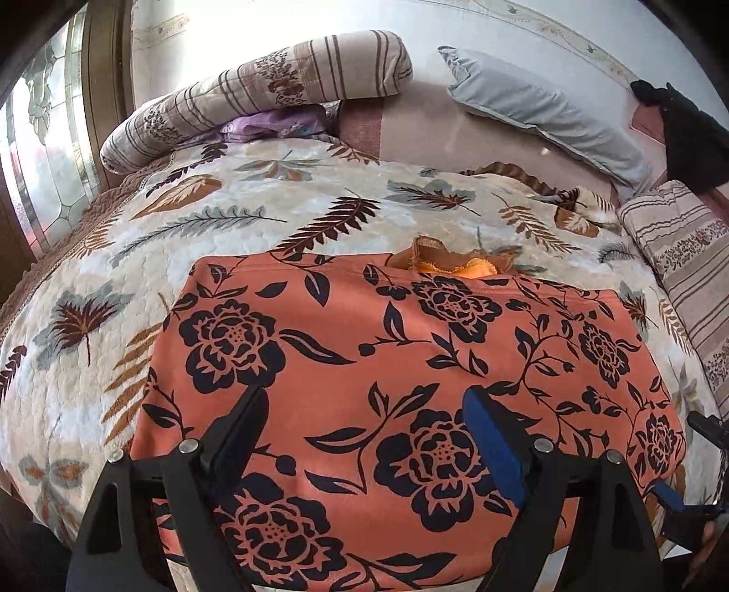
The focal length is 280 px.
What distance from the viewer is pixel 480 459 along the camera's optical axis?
0.427ft

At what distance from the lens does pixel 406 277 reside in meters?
0.239

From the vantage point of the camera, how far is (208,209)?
1.068ft

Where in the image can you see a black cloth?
[684, 132]

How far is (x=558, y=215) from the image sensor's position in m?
0.444

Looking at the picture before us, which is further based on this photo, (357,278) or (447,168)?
(447,168)

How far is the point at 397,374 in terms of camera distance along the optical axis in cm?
17.2

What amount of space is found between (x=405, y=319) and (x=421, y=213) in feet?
0.709

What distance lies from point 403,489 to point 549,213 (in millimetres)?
558

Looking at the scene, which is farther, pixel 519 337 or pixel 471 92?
pixel 471 92

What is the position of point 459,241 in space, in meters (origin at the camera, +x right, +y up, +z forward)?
(0.120, 0.090, 0.328)

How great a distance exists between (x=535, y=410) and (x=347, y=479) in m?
0.128

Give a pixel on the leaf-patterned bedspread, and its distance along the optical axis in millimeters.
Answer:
[228,219], 317 millimeters

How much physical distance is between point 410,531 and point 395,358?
0.353 feet

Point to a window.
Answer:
(46, 150)

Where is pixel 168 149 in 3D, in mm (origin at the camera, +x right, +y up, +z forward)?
(-462, 387, 458)

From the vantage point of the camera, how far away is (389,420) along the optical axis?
0.148 meters

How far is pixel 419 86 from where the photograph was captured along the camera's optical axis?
1.460ft

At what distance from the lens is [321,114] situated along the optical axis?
0.478 metres

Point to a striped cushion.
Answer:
(684, 255)

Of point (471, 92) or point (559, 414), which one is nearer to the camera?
point (559, 414)

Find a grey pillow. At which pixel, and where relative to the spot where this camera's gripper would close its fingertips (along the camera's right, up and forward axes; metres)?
(547, 114), offset (0.370, 0.433, 0.231)
